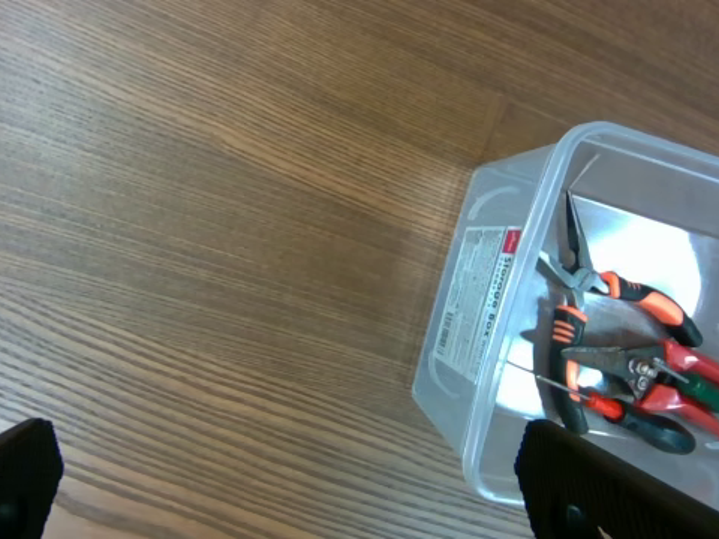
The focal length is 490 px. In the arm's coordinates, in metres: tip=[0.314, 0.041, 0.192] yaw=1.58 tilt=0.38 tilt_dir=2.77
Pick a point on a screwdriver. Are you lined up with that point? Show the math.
Screwdriver: pixel (656, 428)
Where the gripper would land: (242, 290)
Error right in the picture ≈ 0.284 m
Error up in the picture ≈ -0.098 m
Picture right, in the arm's axes = (cos(yaw), sin(yaw)) = (cos(1.58), sin(1.58)) = (-0.009, 1.000)
Picture up, in the arm's axes = (-sin(yaw), cos(yaw)) = (-1.000, -0.009)
Move = error right × picture right + error up × picture up = 0.284 × (-0.009, 1.000) + (-0.098) × (-1.000, -0.009) = (0.095, 0.285) m
New position = tip + move = (0.314, 0.041) + (0.095, 0.285) = (0.409, 0.326) m
Length of the move = √(0.095² + 0.285²) = 0.300 m
Lined up (within 0.02 m)? 0.300 ≥ 0.02, so no
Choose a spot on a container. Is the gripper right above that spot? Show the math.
Container: pixel (673, 204)
Where the gripper would land: (242, 290)
Error right in the picture ≈ 0.300 m
Error up in the picture ≈ 0.057 m
Picture right, in the arm's axes = (cos(yaw), sin(yaw)) = (cos(1.58), sin(1.58)) = (-0.009, 1.000)
Picture up, in the arm's axes = (-sin(yaw), cos(yaw)) = (-1.000, -0.009)
Move = error right × picture right + error up × picture up = 0.300 × (-0.009, 1.000) + 0.057 × (-1.000, -0.009) = (-0.060, 0.299) m
New position = tip + move = (0.314, 0.041) + (-0.060, 0.299) = (0.254, 0.340) m
Length of the move = √((-0.060)² + 0.299²) = 0.305 m
Lined up (within 0.02 m)? 0.305 ≥ 0.02, so no
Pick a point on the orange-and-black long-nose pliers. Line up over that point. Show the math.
Orange-and-black long-nose pliers: pixel (577, 276)
Where the gripper would land: (242, 290)
Error right in the picture ≈ 0.218 m
Error up in the picture ≈ 0.009 m
Picture right, in the arm's axes = (cos(yaw), sin(yaw)) = (cos(1.58), sin(1.58)) = (-0.009, 1.000)
Picture up, in the arm's axes = (-sin(yaw), cos(yaw)) = (-1.000, -0.009)
Move = error right × picture right + error up × picture up = 0.218 × (-0.009, 1.000) + 0.009 × (-1.000, -0.009) = (-0.011, 0.218) m
New position = tip + move = (0.314, 0.041) + (-0.011, 0.218) = (0.303, 0.259) m
Length of the move = √((-0.011)² + 0.218²) = 0.218 m
Lined up before moving (within 0.02 m)? 0.218 ≥ 0.02, so no
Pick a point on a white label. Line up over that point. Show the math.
White label: pixel (490, 244)
Where the gripper would land: (242, 290)
Error right in the picture ≈ 0.128 m
Error up in the picture ≈ 0.031 m
Picture right, in the arm's axes = (cos(yaw), sin(yaw)) = (cos(1.58), sin(1.58)) = (-0.009, 1.000)
Picture up, in the arm's axes = (-sin(yaw), cos(yaw)) = (-1.000, -0.009)
Move = error right × picture right + error up × picture up = 0.128 × (-0.009, 1.000) + 0.031 × (-1.000, -0.009) = (-0.032, 0.128) m
New position = tip + move = (0.314, 0.041) + (-0.032, 0.128) = (0.282, 0.169) m
Length of the move = √((-0.032)² + 0.128²) = 0.132 m
Lined up before moving (within 0.02 m)? 0.132 ≥ 0.02, so no
